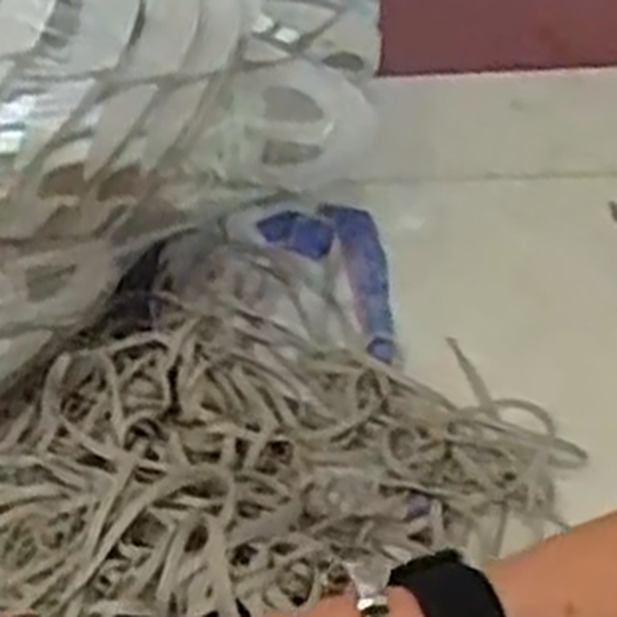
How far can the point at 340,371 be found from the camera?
1.031m

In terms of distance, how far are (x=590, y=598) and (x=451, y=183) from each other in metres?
0.821

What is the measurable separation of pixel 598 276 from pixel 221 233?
0.321 metres

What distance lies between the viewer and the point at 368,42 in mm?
1109

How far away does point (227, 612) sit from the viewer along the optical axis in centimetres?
81.2

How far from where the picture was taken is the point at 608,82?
131.7cm

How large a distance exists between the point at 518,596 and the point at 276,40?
72.1cm

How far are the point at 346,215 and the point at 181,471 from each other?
0.320 m

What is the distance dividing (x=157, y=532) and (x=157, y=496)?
25 mm

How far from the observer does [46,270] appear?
3.050 ft

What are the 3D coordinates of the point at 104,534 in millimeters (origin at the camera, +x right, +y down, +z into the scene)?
(-141, 157, 867)

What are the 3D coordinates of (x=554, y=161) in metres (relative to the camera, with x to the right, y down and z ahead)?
(0.223, -0.134, 1.212)

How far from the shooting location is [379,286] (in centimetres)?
111.8

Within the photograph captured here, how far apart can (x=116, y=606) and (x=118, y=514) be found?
0.233 ft

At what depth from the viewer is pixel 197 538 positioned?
85.2 centimetres

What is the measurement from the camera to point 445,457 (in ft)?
3.201

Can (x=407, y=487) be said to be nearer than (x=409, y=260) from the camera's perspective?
Yes

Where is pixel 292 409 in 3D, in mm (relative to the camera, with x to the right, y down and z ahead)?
(-13, 79, 987)

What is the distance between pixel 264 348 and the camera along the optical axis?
103.4 cm
